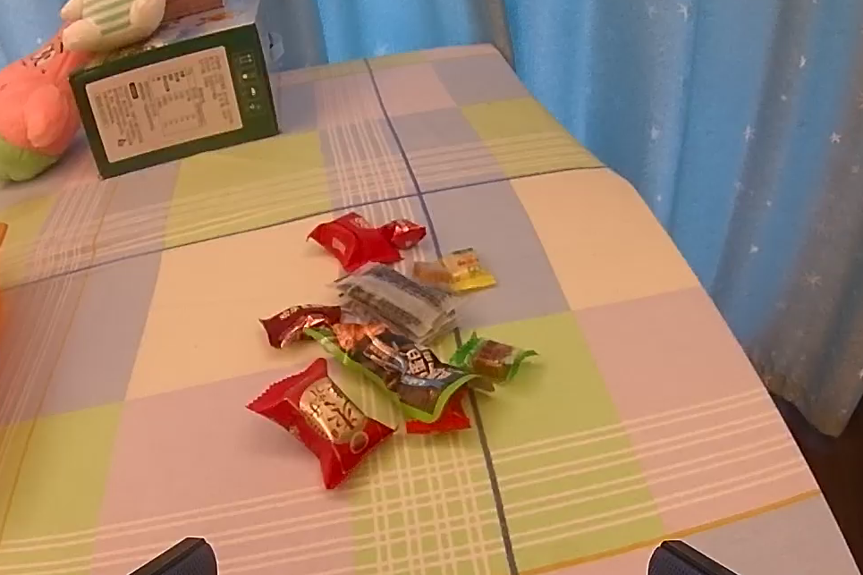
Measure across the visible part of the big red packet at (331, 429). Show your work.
Actual size ≈ 6.1 cm
Opposite edges: (282, 379), (362, 461)
Apparent size = √((362 − 282)² + (461 − 379)²) = 115 px
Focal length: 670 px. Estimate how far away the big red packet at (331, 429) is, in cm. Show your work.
Distance from the camera = focal length × actual size ÷ apparent size = 670 × 6.1 ÷ 115 = 35.5 cm
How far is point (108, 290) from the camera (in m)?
0.491
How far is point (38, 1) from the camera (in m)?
0.803
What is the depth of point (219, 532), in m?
0.330
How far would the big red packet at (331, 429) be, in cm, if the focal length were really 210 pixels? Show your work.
Distance from the camera = focal length × actual size ÷ apparent size = 210 × 6.1 ÷ 115 = 11.1 cm
